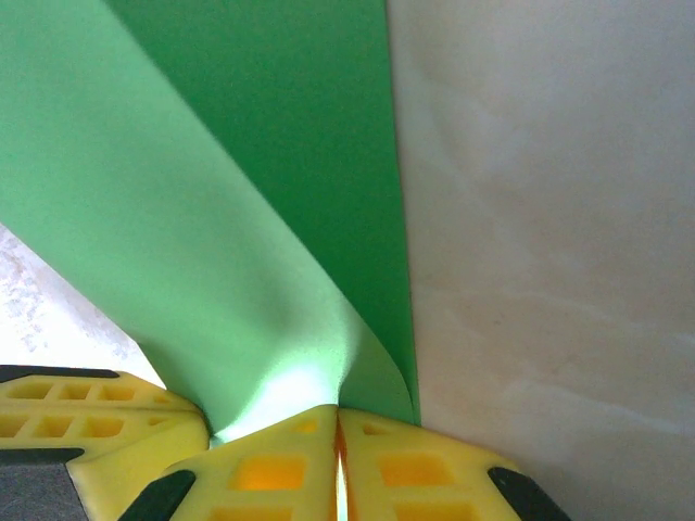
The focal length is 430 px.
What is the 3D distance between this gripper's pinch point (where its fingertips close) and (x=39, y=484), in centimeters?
7.7

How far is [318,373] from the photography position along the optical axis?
89 millimetres

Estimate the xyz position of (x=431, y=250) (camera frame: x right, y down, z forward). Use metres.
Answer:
(0.012, -0.002, 0.062)

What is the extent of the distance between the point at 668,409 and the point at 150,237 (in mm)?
103

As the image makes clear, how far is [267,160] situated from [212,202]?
20 millimetres

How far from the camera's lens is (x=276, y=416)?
10.9 centimetres

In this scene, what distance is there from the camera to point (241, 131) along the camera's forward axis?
69mm

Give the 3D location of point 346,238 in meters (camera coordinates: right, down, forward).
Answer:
(0.000, -0.004, 0.068)

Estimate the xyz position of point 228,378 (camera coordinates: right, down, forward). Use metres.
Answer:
(-0.032, 0.030, 0.115)

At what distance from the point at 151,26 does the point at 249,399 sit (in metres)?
0.087

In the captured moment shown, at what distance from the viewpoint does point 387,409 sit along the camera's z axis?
8.1 cm

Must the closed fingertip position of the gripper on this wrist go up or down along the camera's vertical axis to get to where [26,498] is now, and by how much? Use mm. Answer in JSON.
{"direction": "down", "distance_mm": 21}

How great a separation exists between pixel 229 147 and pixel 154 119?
0.019 m

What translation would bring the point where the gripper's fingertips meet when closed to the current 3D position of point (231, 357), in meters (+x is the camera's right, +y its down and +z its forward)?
(-0.030, -0.012, 0.014)

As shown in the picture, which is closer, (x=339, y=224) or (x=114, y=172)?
(x=339, y=224)

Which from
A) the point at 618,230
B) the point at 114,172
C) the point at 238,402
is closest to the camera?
the point at 618,230

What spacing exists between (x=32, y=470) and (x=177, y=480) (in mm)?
66

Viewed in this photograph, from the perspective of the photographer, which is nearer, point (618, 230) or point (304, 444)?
point (618, 230)

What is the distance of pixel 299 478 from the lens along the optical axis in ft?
0.231

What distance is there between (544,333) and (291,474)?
4.6 centimetres

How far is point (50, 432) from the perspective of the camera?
0.385 ft

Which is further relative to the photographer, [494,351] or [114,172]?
[114,172]

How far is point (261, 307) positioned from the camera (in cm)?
9.0

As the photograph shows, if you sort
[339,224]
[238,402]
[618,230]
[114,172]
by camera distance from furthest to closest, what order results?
1. [238,402]
2. [114,172]
3. [339,224]
4. [618,230]

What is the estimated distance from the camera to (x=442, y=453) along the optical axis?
70 millimetres

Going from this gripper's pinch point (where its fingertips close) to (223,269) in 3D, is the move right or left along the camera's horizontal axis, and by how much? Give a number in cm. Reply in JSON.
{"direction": "left", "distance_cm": 2.7}

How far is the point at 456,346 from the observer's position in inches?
2.59
